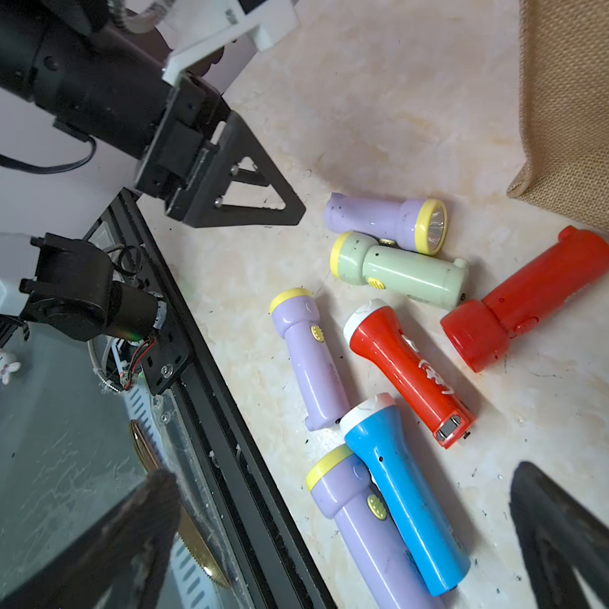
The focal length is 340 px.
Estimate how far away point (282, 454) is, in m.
0.326
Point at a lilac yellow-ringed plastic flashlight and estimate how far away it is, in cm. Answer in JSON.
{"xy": [293, 309], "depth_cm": 32.1}
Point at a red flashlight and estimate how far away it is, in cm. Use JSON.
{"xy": [483, 324], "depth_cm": 24.3}
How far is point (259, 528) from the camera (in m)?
0.310
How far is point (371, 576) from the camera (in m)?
0.230
